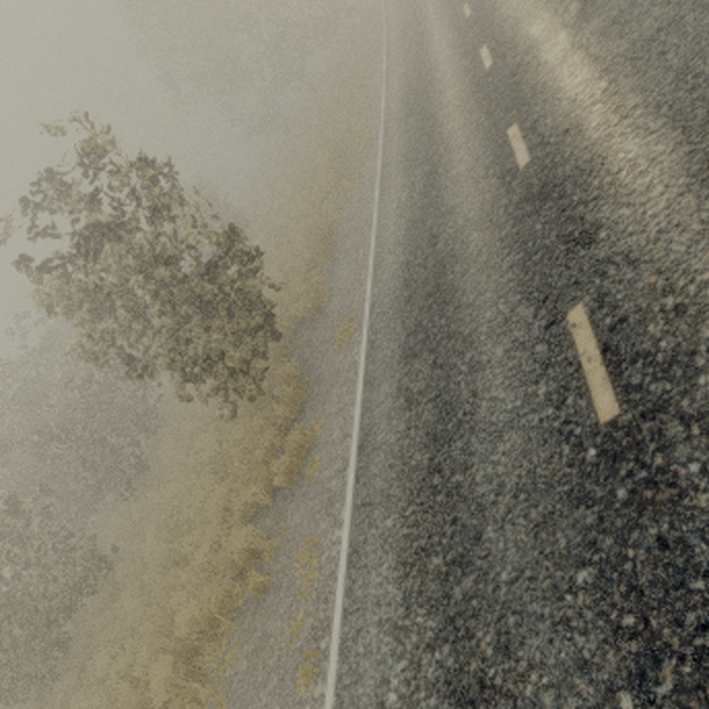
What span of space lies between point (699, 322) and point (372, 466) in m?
4.24

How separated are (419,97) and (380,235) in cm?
545

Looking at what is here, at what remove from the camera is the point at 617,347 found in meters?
5.40

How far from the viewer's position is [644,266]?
5.72m

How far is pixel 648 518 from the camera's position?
4.22 m

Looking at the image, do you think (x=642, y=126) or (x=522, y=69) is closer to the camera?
(x=642, y=126)

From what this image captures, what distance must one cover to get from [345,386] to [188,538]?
472 centimetres

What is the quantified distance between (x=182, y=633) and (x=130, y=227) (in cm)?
660

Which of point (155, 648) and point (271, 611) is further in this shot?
point (155, 648)

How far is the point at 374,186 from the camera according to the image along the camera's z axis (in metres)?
16.8

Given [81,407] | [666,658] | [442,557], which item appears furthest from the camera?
[81,407]

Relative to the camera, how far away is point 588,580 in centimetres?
432

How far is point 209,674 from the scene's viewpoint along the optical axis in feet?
29.4

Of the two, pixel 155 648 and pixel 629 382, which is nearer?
pixel 629 382

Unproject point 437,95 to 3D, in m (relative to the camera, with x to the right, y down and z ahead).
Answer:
(1.82, -5.75, 15.31)

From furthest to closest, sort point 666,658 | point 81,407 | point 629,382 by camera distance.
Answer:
point 81,407 > point 629,382 > point 666,658

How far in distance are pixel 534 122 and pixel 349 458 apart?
5.35 m

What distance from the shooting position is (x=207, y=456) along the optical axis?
48.7ft

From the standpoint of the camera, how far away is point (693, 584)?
12.2 feet

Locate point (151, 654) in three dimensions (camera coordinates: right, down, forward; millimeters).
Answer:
(-3392, 4999, 10512)

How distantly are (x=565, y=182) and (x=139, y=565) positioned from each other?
1297 centimetres
